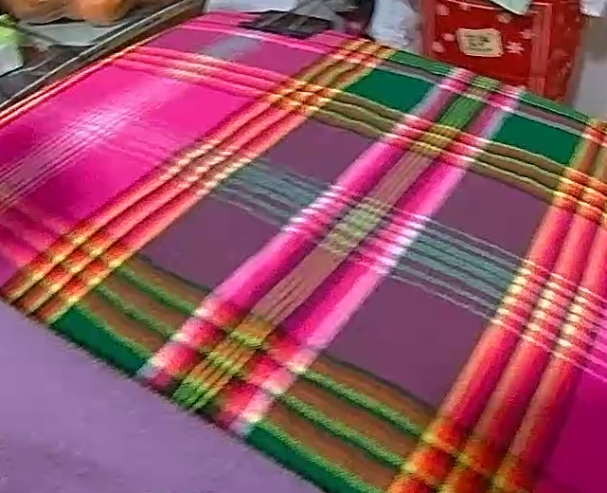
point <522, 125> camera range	25.2 cm.
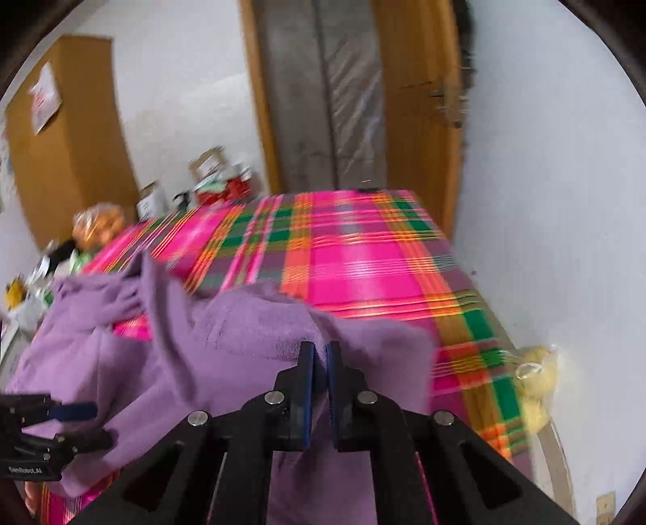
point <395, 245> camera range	29.9 cm.
